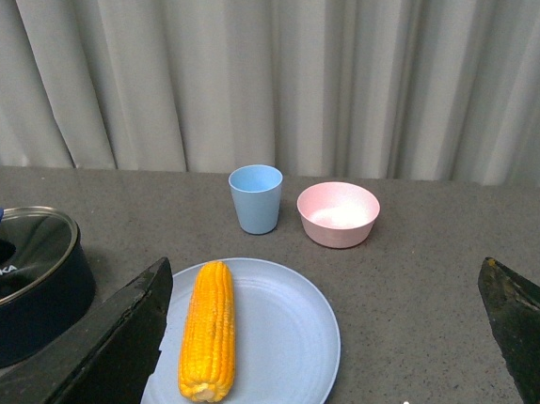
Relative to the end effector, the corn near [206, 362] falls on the left.
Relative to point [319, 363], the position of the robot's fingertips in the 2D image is higher.
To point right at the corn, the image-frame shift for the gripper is down.
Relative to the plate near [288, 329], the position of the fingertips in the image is higher.
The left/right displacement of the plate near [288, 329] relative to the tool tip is 0.8 cm to the left.
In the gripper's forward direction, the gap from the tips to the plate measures 19.9 cm.
